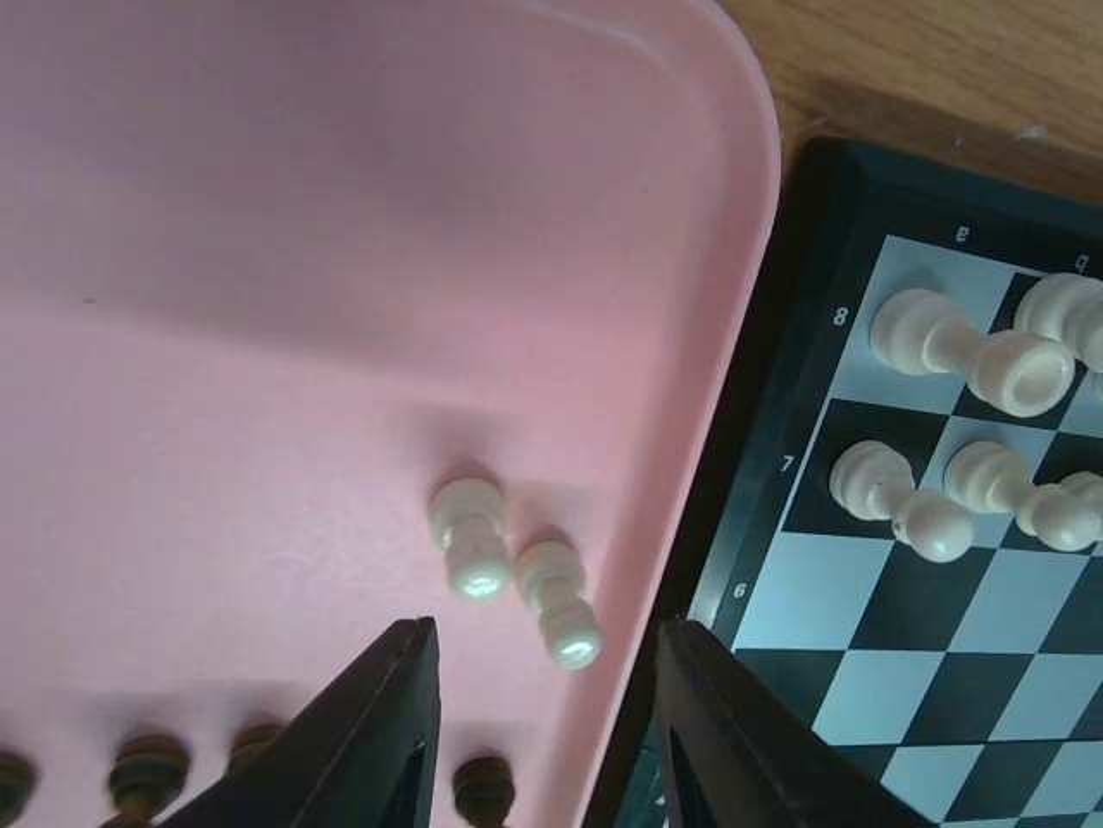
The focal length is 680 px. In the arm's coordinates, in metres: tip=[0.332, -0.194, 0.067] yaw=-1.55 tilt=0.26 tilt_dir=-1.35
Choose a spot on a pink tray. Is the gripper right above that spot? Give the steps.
Pink tray: pixel (342, 254)
Where the gripper would land: (508, 550)
Error right in the picture ≈ -0.024 m
Error up in the picture ≈ 0.051 m
Picture right, in the arm's axes = (cos(yaw), sin(yaw)) = (cos(-1.55), sin(-1.55)) = (0.021, -1.000)
Picture up, in the arm's axes = (-sin(yaw), cos(yaw)) = (1.000, 0.021)
Move = error right × picture right + error up × picture up = -0.024 × (0.021, -1.000) + 0.051 × (1.000, 0.021) = (0.050, 0.025) m
New position = tip + move = (0.332, -0.194) + (0.050, 0.025) = (0.382, -0.169) m
Length of the move = √(0.050² + 0.025²) = 0.056 m
Lined up (within 0.02 m)? 0.056 ≥ 0.02, so no
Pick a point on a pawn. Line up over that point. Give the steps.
Pawn: pixel (871, 482)
Where the gripper would land: (508, 550)
Error right in the picture ≈ 0.075 m
Error up in the picture ≈ 0.003 m
Picture right, in the arm's axes = (cos(yaw), sin(yaw)) = (cos(-1.55), sin(-1.55)) = (0.021, -1.000)
Picture up, in the arm's axes = (-sin(yaw), cos(yaw)) = (1.000, 0.021)
Move = error right × picture right + error up × picture up = 0.075 × (0.021, -1.000) + 0.003 × (1.000, 0.021) = (0.005, -0.075) m
New position = tip + move = (0.332, -0.194) + (0.005, -0.075) = (0.337, -0.269) m
Length of the move = √(0.005² + (-0.075)²) = 0.075 m
Lined up before the move (within 0.02 m)? 0.075 ≥ 0.02, so no
